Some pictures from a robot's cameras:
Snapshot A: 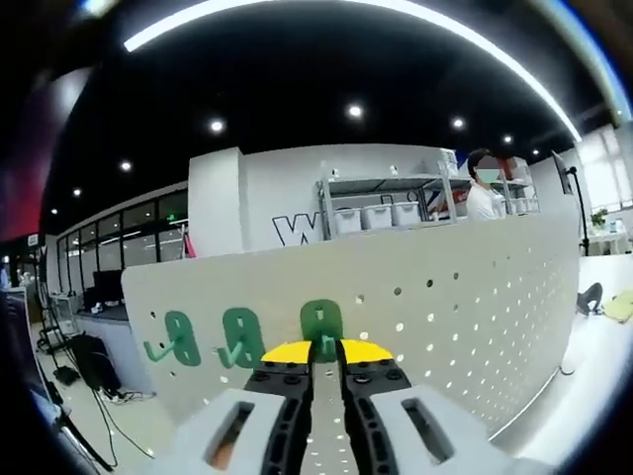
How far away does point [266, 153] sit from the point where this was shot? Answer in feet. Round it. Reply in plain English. It's roughly 9 ft from the lens.
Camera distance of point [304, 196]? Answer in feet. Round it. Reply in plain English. It's roughly 9 ft from the lens.
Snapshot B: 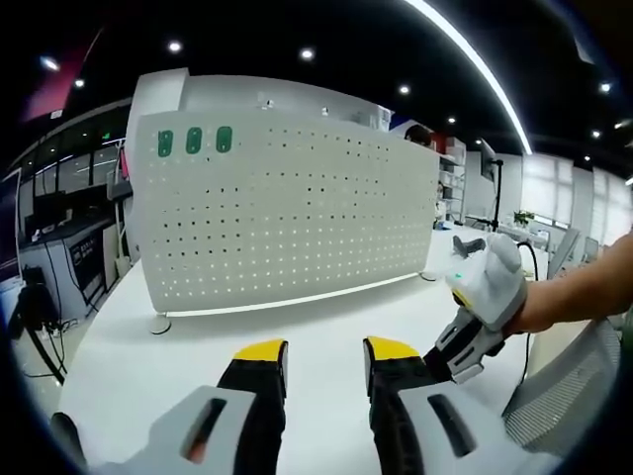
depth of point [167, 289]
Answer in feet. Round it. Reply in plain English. The camera is 1 ft from point [167, 289].
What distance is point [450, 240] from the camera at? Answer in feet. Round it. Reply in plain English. 3 ft.
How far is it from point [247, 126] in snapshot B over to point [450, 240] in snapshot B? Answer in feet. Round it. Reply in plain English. About 4 ft.
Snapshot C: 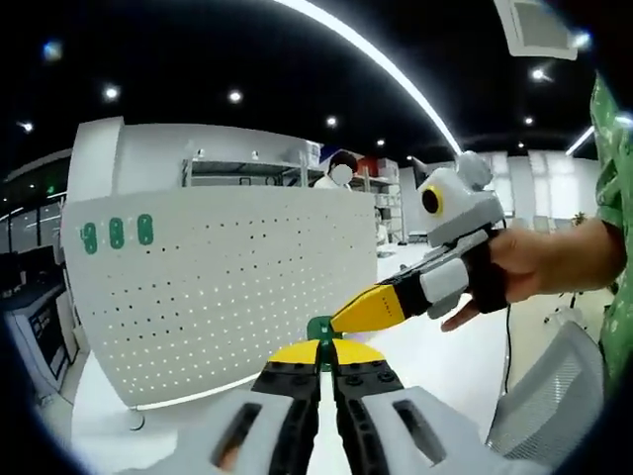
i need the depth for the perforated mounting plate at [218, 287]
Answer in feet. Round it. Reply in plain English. I'd estimate 1 ft.
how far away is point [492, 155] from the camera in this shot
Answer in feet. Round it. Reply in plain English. Depth: 12 ft.
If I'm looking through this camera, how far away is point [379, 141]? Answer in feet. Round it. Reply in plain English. Point [379, 141] sits about 14 ft away.
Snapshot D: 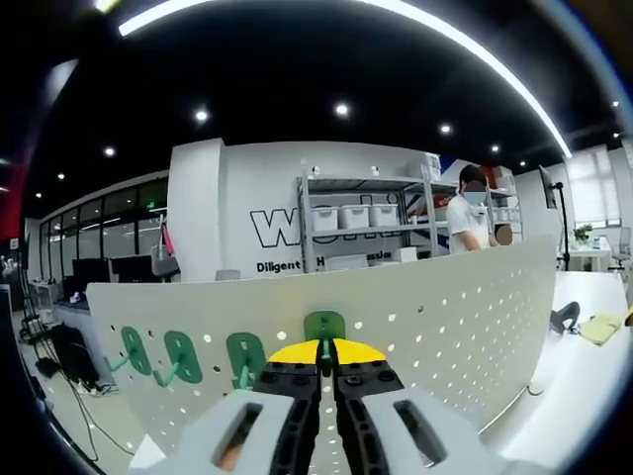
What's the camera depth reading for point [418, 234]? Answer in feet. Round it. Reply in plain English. Maybe 9 ft.
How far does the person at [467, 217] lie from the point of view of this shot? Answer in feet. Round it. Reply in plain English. Around 4 ft.
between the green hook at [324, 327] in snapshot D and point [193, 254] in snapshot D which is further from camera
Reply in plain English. Point [193, 254] in snapshot D is further.
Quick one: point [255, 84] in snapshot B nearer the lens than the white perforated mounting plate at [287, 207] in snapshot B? No.
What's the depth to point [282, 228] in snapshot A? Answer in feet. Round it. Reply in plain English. Point [282, 228] in snapshot A sits about 8 ft away.
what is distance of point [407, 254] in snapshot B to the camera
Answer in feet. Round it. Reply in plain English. 2 ft from the camera.
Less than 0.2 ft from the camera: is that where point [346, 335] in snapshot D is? No.
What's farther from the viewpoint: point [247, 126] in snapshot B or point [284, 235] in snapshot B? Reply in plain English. Point [284, 235] in snapshot B is more distant.
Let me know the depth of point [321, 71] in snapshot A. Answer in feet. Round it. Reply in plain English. Roughly 5 ft.
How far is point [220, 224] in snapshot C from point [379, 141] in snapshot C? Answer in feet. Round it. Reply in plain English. They're about 16 ft apart.
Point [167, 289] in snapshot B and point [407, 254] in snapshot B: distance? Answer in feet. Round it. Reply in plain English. I get 2 ft.
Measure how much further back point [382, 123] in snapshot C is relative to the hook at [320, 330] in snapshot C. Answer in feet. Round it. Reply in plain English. By about 11 ft.
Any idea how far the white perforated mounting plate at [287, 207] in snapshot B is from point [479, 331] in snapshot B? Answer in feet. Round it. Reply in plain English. roughly 1 ft
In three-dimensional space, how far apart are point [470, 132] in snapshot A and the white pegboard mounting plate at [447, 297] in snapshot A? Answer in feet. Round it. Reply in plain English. I get 14 ft.
